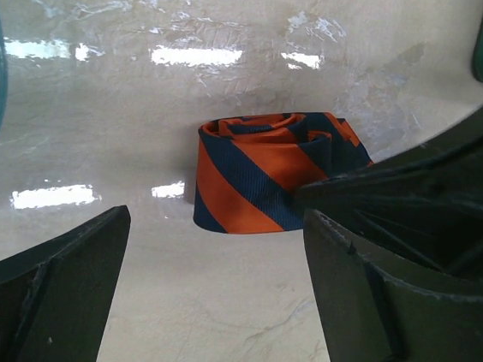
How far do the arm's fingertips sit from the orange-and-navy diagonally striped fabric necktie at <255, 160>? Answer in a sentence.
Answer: The straight-line distance between the gripper tips and the orange-and-navy diagonally striped fabric necktie at <255, 160> is 0.047 metres.
